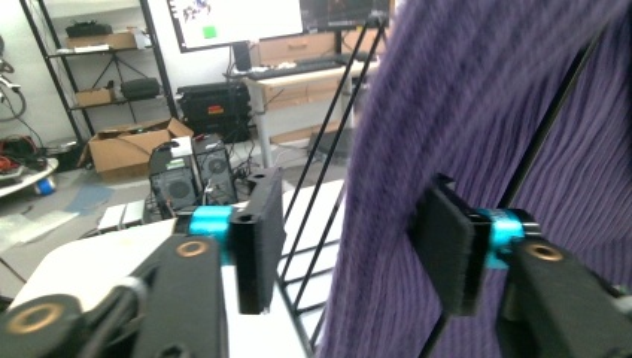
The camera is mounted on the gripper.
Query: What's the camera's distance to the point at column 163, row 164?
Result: Approx. 1.38 m
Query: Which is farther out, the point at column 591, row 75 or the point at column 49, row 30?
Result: The point at column 49, row 30
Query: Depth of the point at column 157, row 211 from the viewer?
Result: Approx. 1.50 m
